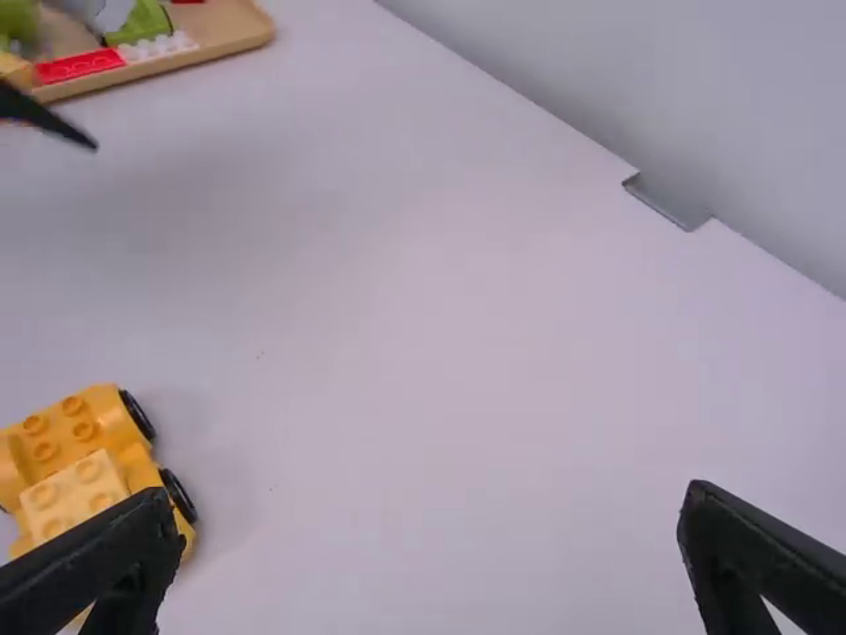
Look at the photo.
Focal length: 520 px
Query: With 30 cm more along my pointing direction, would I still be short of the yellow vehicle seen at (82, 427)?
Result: No.
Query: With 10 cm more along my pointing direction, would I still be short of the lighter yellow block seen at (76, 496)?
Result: No.
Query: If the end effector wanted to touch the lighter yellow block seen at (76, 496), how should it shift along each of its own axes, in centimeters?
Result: Move the gripper 13.3 cm to the left, 7.1 cm down and 7.5 cm forward.
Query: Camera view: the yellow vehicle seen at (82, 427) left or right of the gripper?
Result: My answer: left.
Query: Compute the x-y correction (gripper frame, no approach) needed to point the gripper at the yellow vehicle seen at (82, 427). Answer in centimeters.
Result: To line the gripper up with the yellow vehicle seen at (82, 427) in its own frame, it should move 15.3 cm to the left and 6.9 cm down.
